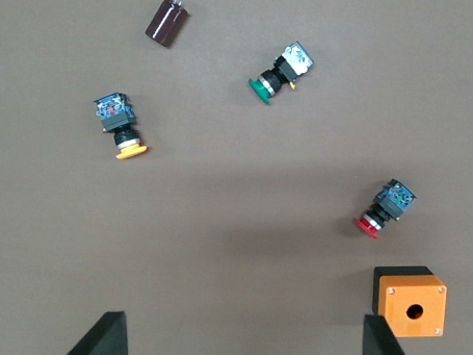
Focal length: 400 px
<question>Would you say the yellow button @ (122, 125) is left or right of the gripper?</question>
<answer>From what I can see, left.</answer>
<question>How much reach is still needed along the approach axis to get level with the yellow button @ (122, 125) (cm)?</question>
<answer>That'd be 34.7 cm.</answer>
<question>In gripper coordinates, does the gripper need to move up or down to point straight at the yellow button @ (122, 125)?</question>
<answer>It's up.</answer>
